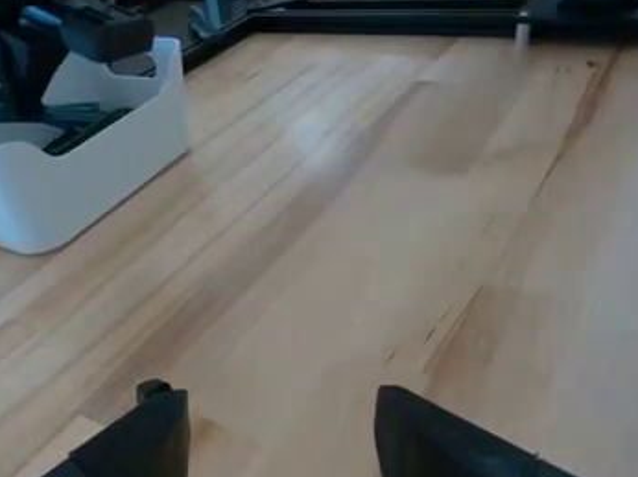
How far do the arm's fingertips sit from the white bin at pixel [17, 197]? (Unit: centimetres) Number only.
32.2

